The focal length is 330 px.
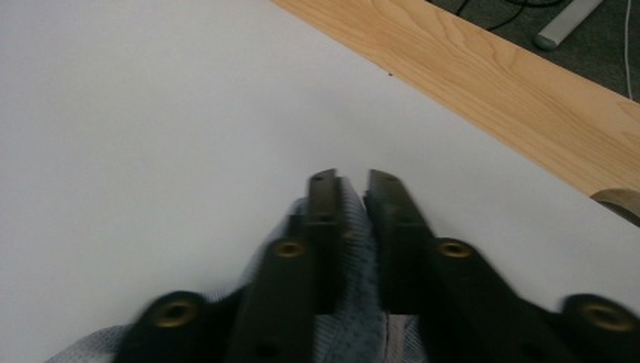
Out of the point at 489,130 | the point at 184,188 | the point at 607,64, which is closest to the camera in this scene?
the point at 184,188

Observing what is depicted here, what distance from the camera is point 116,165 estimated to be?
183 mm

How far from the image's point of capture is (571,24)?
106.2 cm

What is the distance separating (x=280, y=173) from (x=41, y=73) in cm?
18.8

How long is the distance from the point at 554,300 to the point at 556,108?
5.14 inches

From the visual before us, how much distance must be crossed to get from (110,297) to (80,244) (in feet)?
0.113

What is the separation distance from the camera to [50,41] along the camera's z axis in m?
0.236

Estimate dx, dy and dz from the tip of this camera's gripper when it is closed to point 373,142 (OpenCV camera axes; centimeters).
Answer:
(2.1, -3.0, 6.8)

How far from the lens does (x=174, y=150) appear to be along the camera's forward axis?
7.30 inches

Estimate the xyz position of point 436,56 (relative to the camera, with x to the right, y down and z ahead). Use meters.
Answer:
(0.085, -0.090, 0.235)

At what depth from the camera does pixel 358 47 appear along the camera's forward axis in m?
0.244

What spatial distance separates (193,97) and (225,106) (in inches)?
0.90

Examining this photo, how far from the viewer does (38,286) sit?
0.154 metres

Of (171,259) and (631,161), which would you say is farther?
(631,161)

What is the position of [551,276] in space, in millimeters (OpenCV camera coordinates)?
(104, 42, 144)

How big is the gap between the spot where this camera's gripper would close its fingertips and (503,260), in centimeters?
8.7

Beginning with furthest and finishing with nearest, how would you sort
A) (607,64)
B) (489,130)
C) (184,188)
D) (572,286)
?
(607,64) → (489,130) → (184,188) → (572,286)

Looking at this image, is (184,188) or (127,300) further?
(184,188)

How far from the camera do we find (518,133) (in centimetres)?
20.2

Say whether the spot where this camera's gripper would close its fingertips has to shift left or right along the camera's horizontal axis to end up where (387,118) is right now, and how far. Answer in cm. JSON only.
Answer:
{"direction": "right", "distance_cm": 3.0}

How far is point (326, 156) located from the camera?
177 mm

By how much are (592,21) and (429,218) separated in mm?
1405

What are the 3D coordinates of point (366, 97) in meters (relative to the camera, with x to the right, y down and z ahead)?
(0.028, -0.050, 0.195)

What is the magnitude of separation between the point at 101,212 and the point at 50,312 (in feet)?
0.162

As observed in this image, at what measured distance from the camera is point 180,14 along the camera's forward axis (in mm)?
243

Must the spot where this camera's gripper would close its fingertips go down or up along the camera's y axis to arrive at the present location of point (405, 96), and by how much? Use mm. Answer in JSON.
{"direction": "up", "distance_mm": 59}
